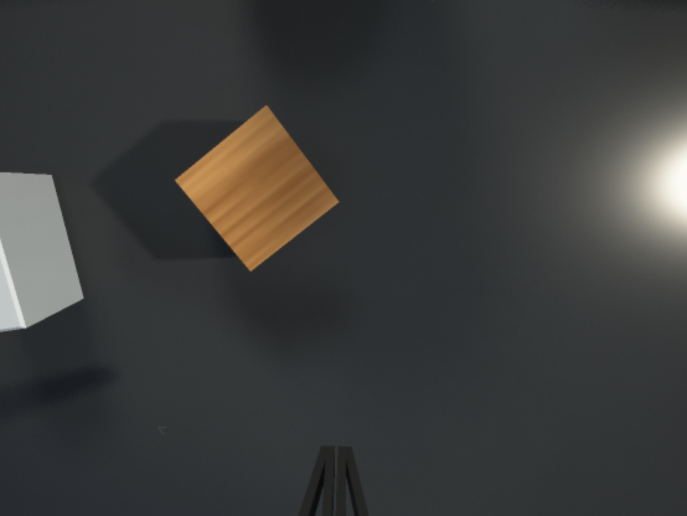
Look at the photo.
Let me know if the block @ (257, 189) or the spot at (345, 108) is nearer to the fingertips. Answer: Nearer: the block @ (257, 189)
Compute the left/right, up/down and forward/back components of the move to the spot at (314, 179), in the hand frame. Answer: The move is 0.7 centimetres to the left, 4.6 centimetres up and 4.7 centimetres forward.
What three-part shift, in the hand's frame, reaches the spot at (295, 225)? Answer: About 1.2 centimetres to the left, 3.5 centimetres up and 4.3 centimetres forward.
